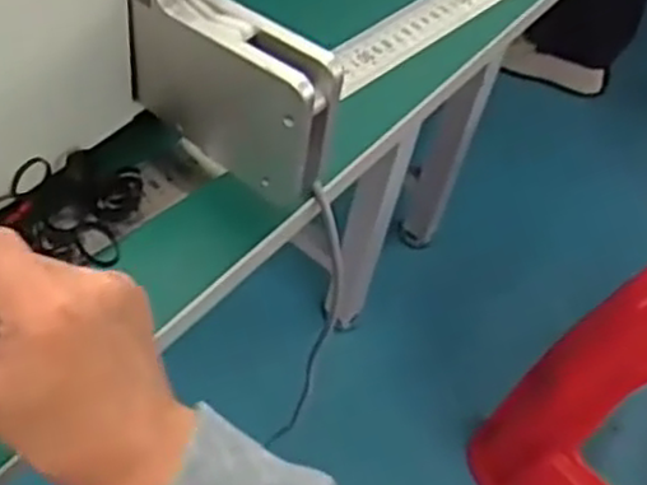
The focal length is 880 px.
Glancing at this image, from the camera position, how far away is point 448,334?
4.897 ft

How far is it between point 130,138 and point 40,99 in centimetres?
7.8

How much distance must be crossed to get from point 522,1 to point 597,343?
0.533m

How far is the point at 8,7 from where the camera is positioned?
378mm

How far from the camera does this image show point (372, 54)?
0.602 m

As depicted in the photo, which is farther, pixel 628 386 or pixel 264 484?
pixel 628 386

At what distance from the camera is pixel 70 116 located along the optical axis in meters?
0.470

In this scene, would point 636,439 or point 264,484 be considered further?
point 636,439

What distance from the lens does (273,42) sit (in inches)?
16.75

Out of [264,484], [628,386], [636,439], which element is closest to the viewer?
[264,484]

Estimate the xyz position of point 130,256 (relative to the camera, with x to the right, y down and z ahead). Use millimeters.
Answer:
(-113, 8, 505)

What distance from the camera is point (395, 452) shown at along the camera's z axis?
1.518m

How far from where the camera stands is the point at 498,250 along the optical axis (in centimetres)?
144.4

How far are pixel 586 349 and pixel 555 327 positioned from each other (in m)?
0.332

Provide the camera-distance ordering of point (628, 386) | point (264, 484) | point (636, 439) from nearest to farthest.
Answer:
point (264, 484) → point (628, 386) → point (636, 439)

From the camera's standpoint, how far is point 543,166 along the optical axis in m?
1.434

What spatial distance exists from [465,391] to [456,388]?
0.046 ft

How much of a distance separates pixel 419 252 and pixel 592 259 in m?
0.261

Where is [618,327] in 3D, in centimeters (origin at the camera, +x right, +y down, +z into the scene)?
(31.7, 9.0, 105.1)

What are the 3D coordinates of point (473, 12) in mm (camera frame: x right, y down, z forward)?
(104, -165, 642)

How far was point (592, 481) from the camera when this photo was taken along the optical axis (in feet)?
3.655

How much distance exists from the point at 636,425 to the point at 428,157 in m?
0.448
